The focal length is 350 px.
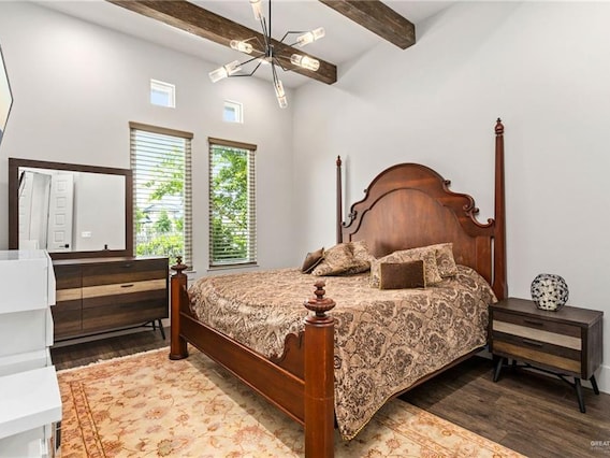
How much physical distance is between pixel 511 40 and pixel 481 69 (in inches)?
12.3

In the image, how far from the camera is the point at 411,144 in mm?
3901

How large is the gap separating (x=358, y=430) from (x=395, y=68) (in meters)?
3.80

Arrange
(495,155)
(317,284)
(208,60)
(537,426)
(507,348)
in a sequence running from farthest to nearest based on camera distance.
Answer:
(208,60), (495,155), (507,348), (537,426), (317,284)

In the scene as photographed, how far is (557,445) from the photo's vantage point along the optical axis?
189 centimetres

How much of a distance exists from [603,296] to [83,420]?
3.69 metres

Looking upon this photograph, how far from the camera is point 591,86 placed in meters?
2.63

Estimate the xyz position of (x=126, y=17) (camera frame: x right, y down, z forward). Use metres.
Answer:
(-1.92, -2.26, 3.75)

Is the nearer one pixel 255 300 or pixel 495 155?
pixel 255 300

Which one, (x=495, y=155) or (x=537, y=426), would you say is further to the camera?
(x=495, y=155)

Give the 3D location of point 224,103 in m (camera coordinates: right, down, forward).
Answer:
(-1.12, -1.75, 4.89)

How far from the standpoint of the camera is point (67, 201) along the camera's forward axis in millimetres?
3712

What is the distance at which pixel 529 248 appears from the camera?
2.96 m

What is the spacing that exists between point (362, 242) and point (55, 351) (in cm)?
335

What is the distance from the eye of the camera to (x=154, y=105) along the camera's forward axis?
426 centimetres

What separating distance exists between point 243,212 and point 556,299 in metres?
3.83

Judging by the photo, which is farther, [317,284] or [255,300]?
[255,300]

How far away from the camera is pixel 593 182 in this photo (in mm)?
2608

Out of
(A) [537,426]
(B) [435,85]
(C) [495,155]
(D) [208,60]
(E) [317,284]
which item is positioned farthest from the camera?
(D) [208,60]

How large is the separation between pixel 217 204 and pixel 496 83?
11.6ft

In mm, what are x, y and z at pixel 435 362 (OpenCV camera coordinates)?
(896, 918, 2376)

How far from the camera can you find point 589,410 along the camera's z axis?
2279 mm

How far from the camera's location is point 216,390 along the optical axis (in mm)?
2563
